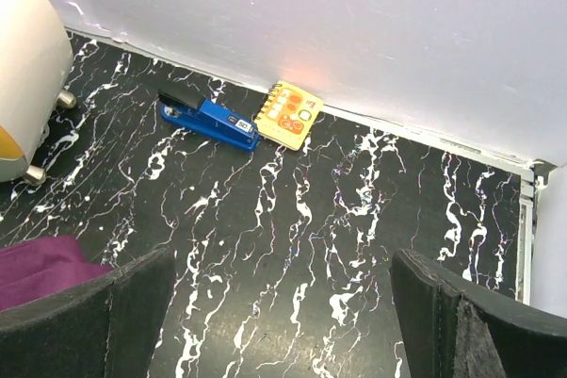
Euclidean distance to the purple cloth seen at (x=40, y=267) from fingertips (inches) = 13.6
